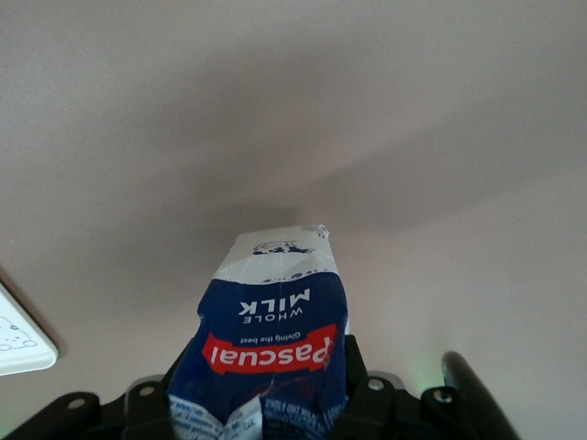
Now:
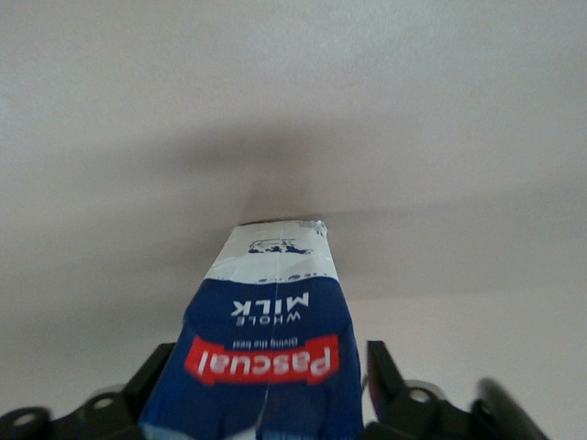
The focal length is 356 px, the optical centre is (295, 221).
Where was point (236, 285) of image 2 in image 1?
moved
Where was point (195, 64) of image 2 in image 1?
[286, 57]
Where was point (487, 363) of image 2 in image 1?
[550, 256]
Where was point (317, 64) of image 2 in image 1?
[387, 35]
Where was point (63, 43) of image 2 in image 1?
[180, 62]
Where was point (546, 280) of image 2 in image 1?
out of view
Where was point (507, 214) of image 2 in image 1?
[563, 130]
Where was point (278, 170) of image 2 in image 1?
[362, 130]
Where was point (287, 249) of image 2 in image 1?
moved
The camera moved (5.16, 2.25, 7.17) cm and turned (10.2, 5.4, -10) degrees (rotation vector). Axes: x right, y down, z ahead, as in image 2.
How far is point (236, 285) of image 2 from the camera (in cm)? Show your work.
Same point in image 1: it moved, so can't triangulate
Depth by eye: about 18.4 cm
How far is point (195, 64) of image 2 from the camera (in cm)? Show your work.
Same point in image 1: (286, 57)
Lens distortion: small
Without the rotation = (286, 57) rotated by (-10.2, -5.4, 10) degrees = (276, 126)
Parallax in x = 276 - 195 = 81 px
Pixels from centre = 276 - 295 = -19 px
Depth = (focal length * move right - pixels from centre * move ahead) / parallax = (356 * 5.16 - (-19) * 7.17) / 81 = (1836.96 - (-136.23)) / 81 = 1973.19 / 81 = 24.4 cm
